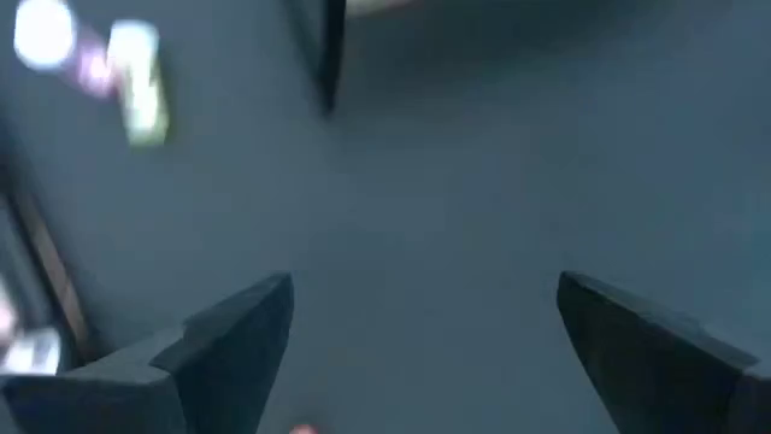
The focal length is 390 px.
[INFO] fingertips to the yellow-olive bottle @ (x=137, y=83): 25.9 centimeters.
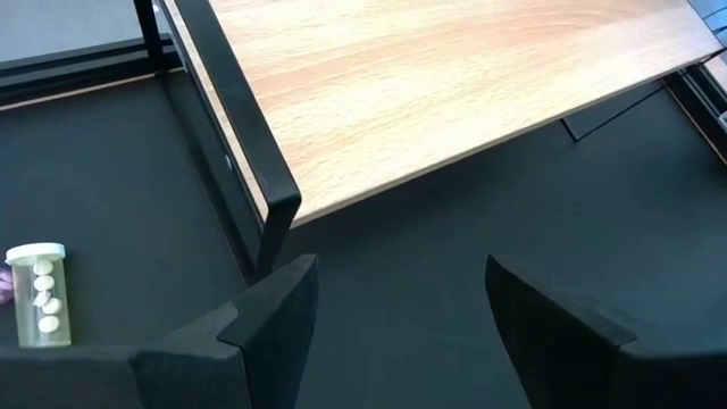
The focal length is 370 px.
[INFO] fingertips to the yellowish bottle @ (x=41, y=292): 23.3 centimeters.
